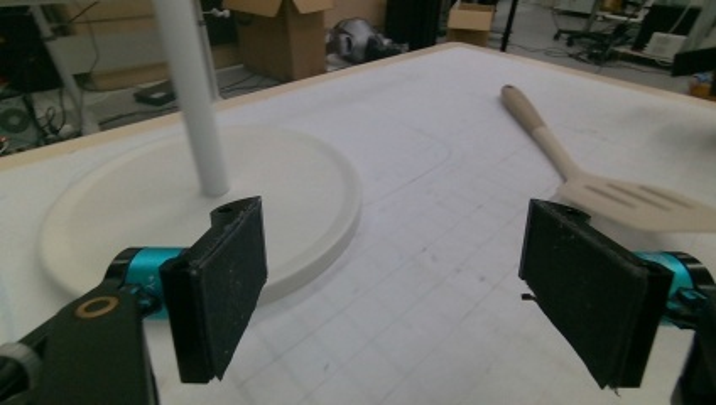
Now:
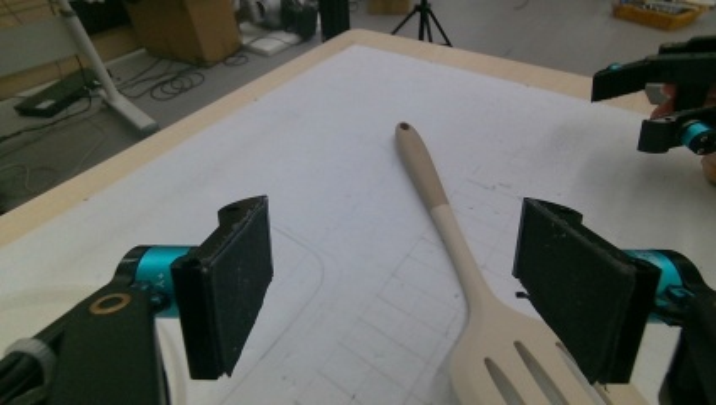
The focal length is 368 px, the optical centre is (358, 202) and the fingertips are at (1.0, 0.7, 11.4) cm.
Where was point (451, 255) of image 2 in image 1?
[549, 156]
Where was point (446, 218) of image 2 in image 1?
[546, 135]
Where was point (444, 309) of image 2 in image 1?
[545, 181]
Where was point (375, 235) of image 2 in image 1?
[488, 140]
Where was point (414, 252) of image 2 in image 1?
[520, 152]
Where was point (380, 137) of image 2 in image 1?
[486, 95]
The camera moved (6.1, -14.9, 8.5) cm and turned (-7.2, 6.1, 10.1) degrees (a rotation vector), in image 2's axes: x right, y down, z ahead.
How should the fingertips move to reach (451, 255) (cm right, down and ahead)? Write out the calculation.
Match in image 1: (549, 156)
Lens distortion: small
Without the rotation = (549, 156) rotated by (7.2, -6.1, -10.1) degrees = (492, 82)
Disparity in y = 82 − 255 = -173 px
Pixels from centre = 82 − 202 = -120 px
Depth = (focal length × move down − pixels from centre × move ahead) / disparity = (368 × (-14.9) − (-120) × 8.5) / (-173) = (-5483.2 − (-1020)) / (-173) = -4463.2 / (-173) = 25.8 cm
Right of the camera = (x − centre x) × depth / focal length = (451 − 358) × 25.8 / 368 = 6.5 cm
Down from the camera = (y − centre y) × depth / focal length = (255 − 202) × 25.8 / 368 = 3.7 cm
Offset = (right, down, depth) − fingertips = (6.5, 3.7, 25.8) − (1.0, 0.7, 11.4) = (5.5, 3.0, 14.4) cm
Between the fingers? no
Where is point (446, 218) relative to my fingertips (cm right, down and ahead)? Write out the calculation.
Match in image 1: (546, 135)
Lens distortion: small
Without the rotation = (546, 135) rotated by (7.2, -6.1, -10.1) degrees = (487, 62)
Disparity in y = 62 − 218 = -156 px
Pixels from centre = 62 − 202 = -140 px
Depth = (focal length × move down − pixels from centre × move ahead) / disparity = (368 × (-14.9) − (-140) × 8.5) / (-156) = (-5483.2 − (-1190)) / (-156) = -4293.2 / (-156) = 27.5 cm
Right of the camera = (x − centre x) × depth / focal length = (446 − 358) × 27.5 / 368 = 6.6 cm
Down from the camera = (y − centre y) × depth / focal length = (218 − 202) × 27.5 / 368 = 1.2 cm
Offset = (right, down, depth) − fingertips = (6.6, 1.2, 27.5) − (1.0, 0.7, 11.4) = (5.6, 0.5, 16.1) cm
Between the fingers? no
